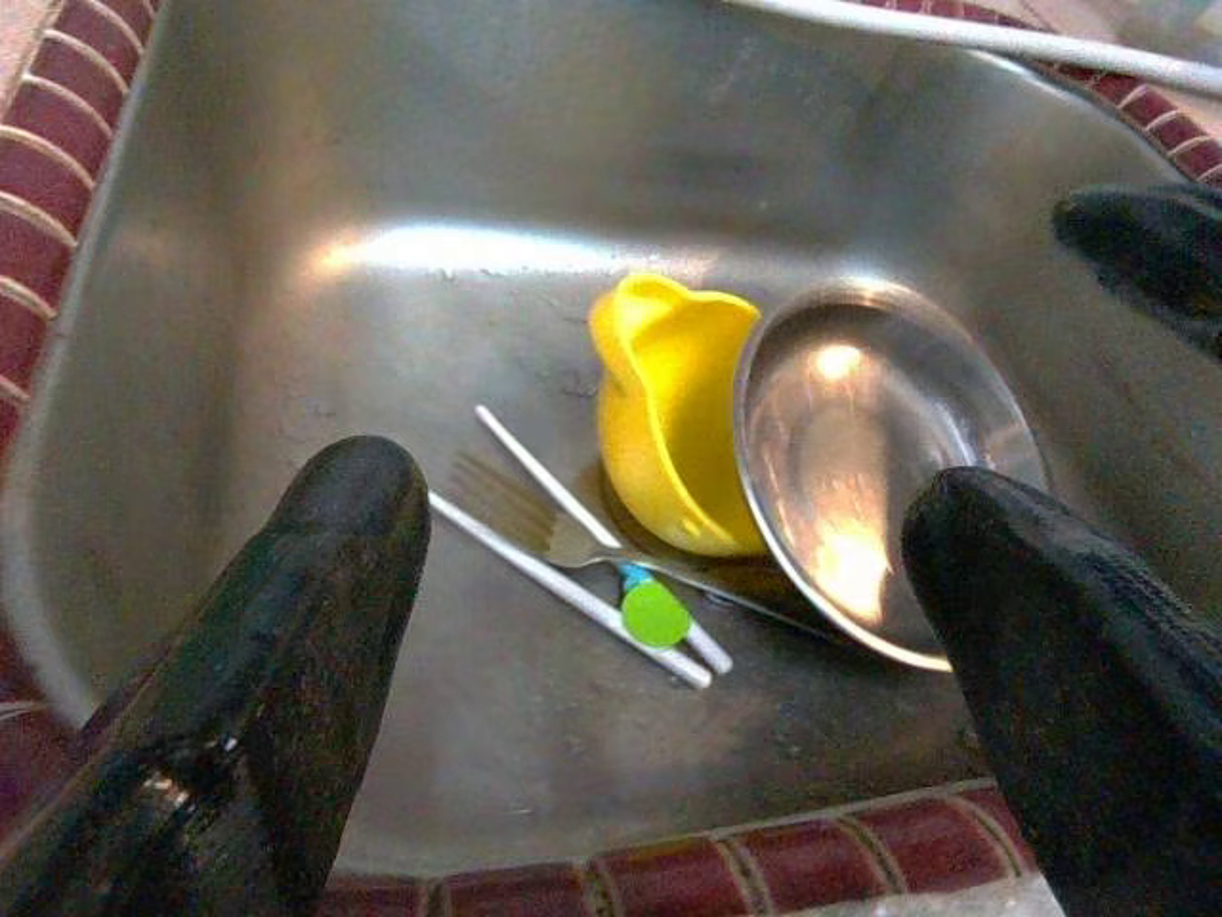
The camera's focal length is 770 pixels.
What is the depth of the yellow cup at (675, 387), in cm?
29.1
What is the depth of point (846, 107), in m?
0.36
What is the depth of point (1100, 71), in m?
0.35
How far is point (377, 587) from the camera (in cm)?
8.1
